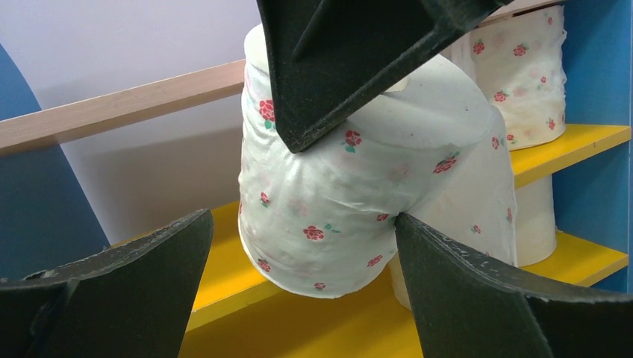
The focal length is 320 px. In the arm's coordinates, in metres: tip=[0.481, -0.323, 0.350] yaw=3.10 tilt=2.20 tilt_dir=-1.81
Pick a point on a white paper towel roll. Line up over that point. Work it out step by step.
White paper towel roll: at (534, 199)
Where the gripper would land: (312, 254)
Error right in the image: about 0.208 m
Error up in the image: about 0.170 m
Image right, in the arm's axes = (cos(yaw), sin(yaw)) = (cos(3.10), sin(3.10)) = (-0.999, 0.042)
Image up, in the arm's axes = (-sin(yaw), cos(yaw)) = (-0.042, -0.999)
Move = error right * image right + error up * image up = 0.208 * (-0.999, 0.042) + 0.170 * (-0.042, -0.999) = (-0.215, -0.161) m
Target = tip + move = (0.481, -0.323) + (-0.215, -0.161) = (0.266, -0.484) m
Distance to move = sqrt((-0.215)^2 + (-0.161)^2) = 0.269 m
Lined up already (within 0.02 m)? 0.269 >= 0.02, so no
